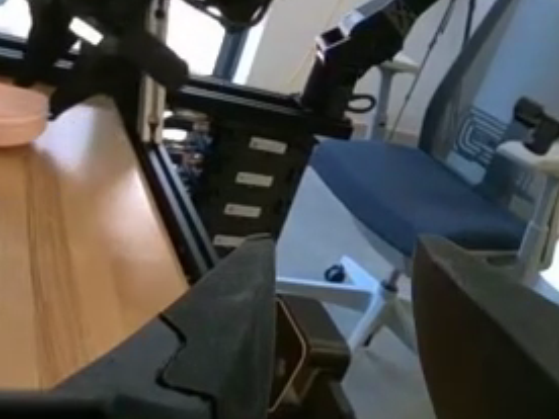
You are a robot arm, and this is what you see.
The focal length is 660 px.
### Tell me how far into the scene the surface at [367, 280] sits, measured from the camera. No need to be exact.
about 192 cm

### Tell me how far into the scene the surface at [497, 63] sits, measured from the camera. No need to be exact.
about 171 cm

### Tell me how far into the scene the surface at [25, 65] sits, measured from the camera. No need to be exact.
about 55 cm

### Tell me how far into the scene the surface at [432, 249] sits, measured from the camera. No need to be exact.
about 10 cm

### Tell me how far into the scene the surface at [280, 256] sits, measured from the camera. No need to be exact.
about 215 cm

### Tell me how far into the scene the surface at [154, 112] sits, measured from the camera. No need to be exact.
about 60 cm

